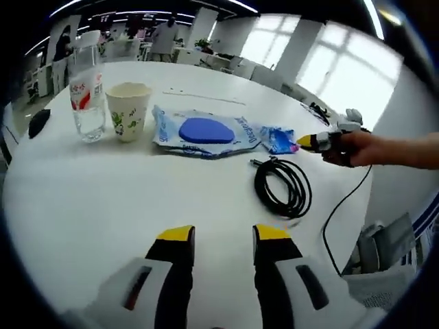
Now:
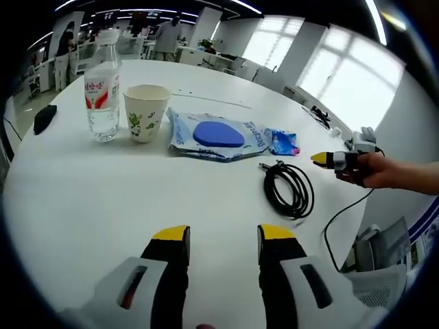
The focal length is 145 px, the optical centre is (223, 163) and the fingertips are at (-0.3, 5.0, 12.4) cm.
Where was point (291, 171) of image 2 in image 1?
[286, 166]
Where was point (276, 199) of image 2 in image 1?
[268, 197]
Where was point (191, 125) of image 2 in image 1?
[177, 122]
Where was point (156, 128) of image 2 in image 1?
[140, 126]
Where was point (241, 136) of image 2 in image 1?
[231, 132]
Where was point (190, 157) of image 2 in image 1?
[174, 155]
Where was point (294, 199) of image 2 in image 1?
[290, 197]
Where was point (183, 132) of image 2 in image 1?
[168, 129]
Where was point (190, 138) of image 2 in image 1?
[175, 135]
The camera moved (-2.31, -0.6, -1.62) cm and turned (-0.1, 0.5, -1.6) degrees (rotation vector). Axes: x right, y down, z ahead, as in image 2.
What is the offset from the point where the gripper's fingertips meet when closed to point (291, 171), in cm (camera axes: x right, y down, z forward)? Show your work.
Same point in image 1: (286, 166)
Lens distortion: small
With the camera's turn undone = (286, 166) rotated by (0.1, -0.5, 1.6) degrees = (284, 167)
Parallax in x = 284 − 291 = -7 px, too small to triangulate
Estimated depth ≈ 28.0 cm
Right of the camera ≈ 14.3 cm
Down from the camera ≈ 1.7 cm
Offset = (right, down, depth) − fingertips = (14.3, 1.7, 28.0) − (-0.3, 5.0, 12.4) = (14.6, -3.3, 15.6) cm
Would closing now pinch that exact spot? no
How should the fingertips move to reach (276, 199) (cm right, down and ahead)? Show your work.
Same point in image 1: (268, 197)
Lens distortion: too large to triangulate
Estimated depth ≈ 21.7 cm
Right of the camera ≈ 8.5 cm
Down from the camera ≈ 5.8 cm
Offset = (right, down, depth) − fingertips = (8.5, 5.8, 21.7) − (-0.3, 5.0, 12.4) = (8.8, 0.8, 9.3) cm
Would closing now pinch that exact spot? no
